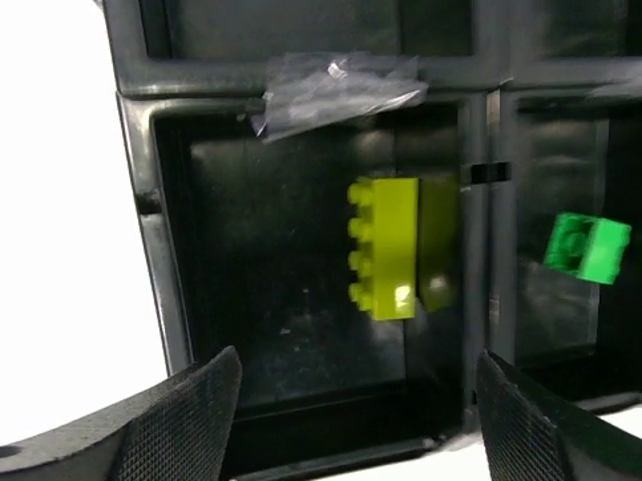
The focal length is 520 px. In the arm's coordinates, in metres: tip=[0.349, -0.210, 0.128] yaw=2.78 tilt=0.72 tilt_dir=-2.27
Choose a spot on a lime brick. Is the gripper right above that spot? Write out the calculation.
Lime brick: pixel (398, 246)
Spot straight below the gripper: (301, 284)
Error right in the image ≈ 0.036 m
Error up in the image ≈ 0.022 m
Image right, in the arm's axes = (cos(yaw), sin(yaw)) = (cos(2.78), sin(2.78)) = (-0.935, 0.354)
Image up, in the arm's axes = (-sin(yaw), cos(yaw)) = (-0.354, -0.935)
Move = error right · image right + error up · image up = 0.036 · (-0.935, 0.354) + 0.022 · (-0.354, -0.935) = (-0.041, -0.008) m
Target = tip + move = (0.349, -0.210) + (-0.041, -0.008) = (0.308, -0.218) m
Length of the move = √((-0.041)² + (-0.008)²) = 0.042 m
Lined up (within 0.02 m)? 0.042 ≥ 0.02, so no
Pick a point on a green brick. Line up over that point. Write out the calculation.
Green brick: pixel (586, 246)
Spot straight below the gripper: (301, 284)
Error right in the image ≈ 0.141 m
Error up in the image ≈ 0.019 m
Image right, in the arm's axes = (cos(yaw), sin(yaw)) = (cos(2.78), sin(2.78)) = (-0.935, 0.354)
Image up, in the arm's axes = (-sin(yaw), cos(yaw)) = (-0.354, -0.935)
Move = error right · image right + error up · image up = 0.141 · (-0.935, 0.354) + 0.019 · (-0.354, -0.935) = (-0.139, 0.032) m
Target = tip + move = (0.349, -0.210) + (-0.139, 0.032) = (0.210, -0.178) m
Length of the move = √((-0.139)² + 0.032²) = 0.143 m
Lined up before the move (within 0.02 m)? 0.143 ≥ 0.02, so no
